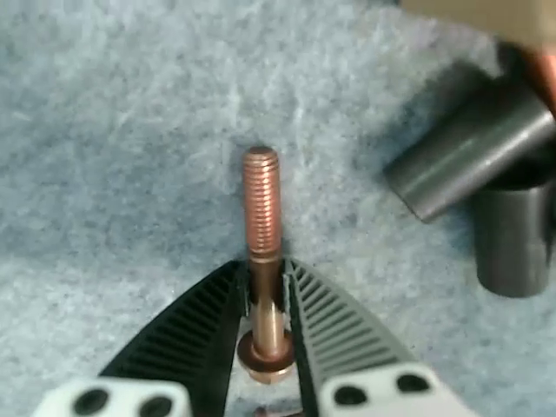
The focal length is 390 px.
### What is the depth value of pixel <477, 17>?
a) 4.2 cm
b) 24.9 cm
c) 13.7 cm
d) 7.6 cm
d) 7.6 cm

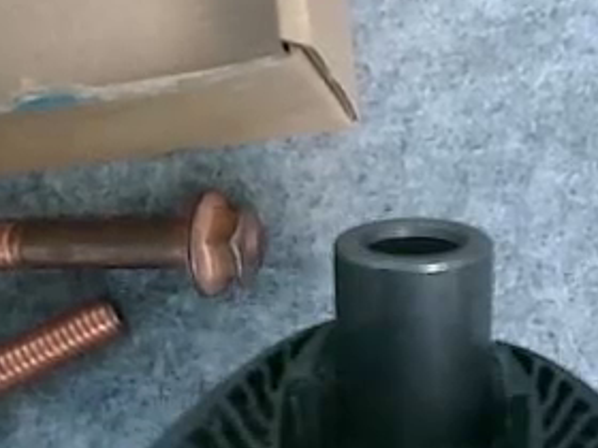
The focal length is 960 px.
### What is the depth value of pixel <139, 101>?
a) 31.0 cm
b) 16.2 cm
c) 59.2 cm
d) 8.5 cm
b) 16.2 cm

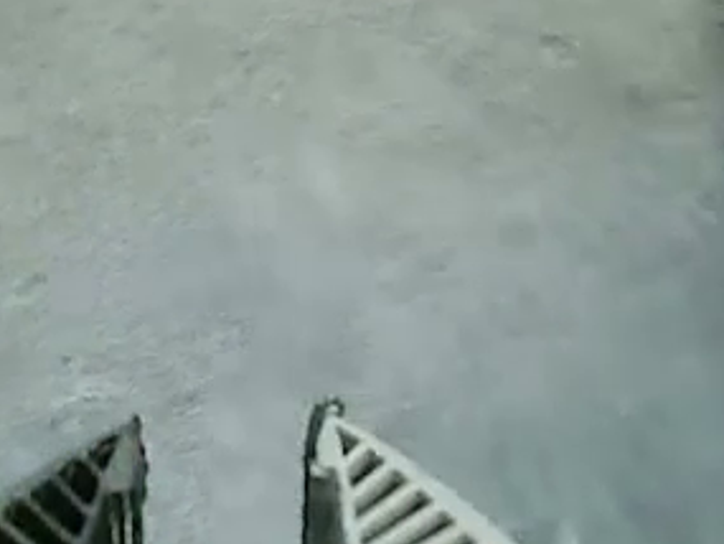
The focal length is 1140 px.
### What is the depth value of pixel <633, 443>?
a) 15.8 cm
b) 24.4 cm
b) 24.4 cm

